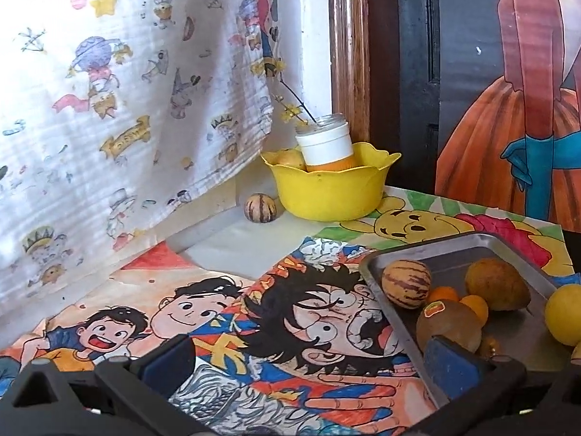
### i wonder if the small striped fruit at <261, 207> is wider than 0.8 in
Yes

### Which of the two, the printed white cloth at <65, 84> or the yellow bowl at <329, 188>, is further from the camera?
As for the printed white cloth at <65, 84> and the yellow bowl at <329, 188>, the farther away is the yellow bowl.

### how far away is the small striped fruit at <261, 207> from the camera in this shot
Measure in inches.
The small striped fruit at <261, 207> sits 22.1 in from the camera.

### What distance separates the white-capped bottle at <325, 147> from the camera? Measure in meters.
The estimated depth of the white-capped bottle at <325, 147> from the camera is 0.511 m.

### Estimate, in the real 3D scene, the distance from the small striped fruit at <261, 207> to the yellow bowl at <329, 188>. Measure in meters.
The distance from the small striped fruit at <261, 207> to the yellow bowl at <329, 188> is 0.123 m.

